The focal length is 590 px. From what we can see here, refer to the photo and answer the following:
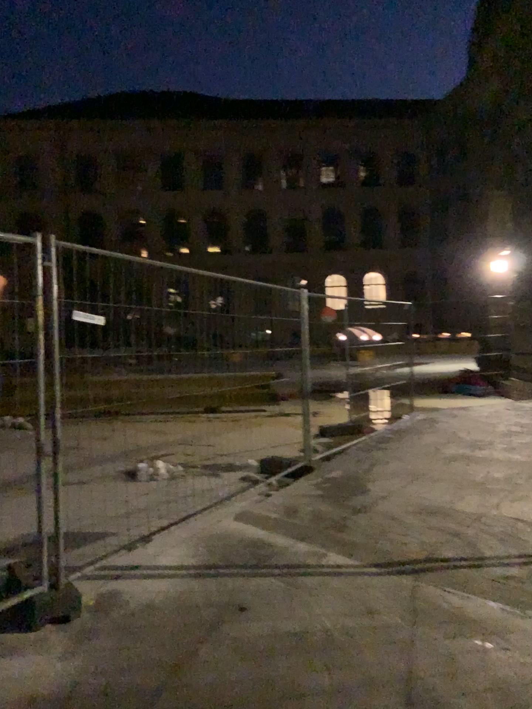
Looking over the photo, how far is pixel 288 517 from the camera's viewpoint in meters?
4.57

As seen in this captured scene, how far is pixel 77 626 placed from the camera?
293 cm

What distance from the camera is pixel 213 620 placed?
9.83ft

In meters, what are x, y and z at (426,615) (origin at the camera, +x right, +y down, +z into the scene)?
(0.83, 1.37, 3.02)

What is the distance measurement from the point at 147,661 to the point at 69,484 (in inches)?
39.5

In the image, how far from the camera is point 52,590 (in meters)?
2.99

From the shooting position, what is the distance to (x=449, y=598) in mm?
3201

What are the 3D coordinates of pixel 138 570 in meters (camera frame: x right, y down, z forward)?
(-0.77, 1.36, 3.59)

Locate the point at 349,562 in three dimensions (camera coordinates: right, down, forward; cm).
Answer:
(53, 136, 374)

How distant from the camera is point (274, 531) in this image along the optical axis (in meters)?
4.30

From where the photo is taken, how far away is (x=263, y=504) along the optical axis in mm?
4832

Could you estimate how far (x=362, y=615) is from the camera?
3.03 m

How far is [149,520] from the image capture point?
3805 mm

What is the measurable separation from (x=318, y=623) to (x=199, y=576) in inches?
34.8
